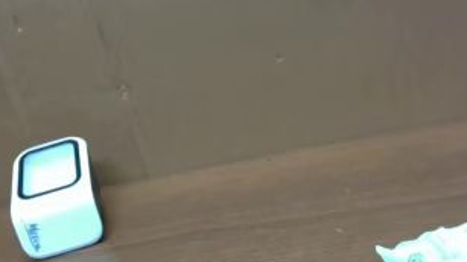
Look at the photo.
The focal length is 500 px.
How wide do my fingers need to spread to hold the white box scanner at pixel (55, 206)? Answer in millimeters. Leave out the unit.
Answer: 93
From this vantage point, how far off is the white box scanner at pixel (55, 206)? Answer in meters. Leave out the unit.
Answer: 0.522
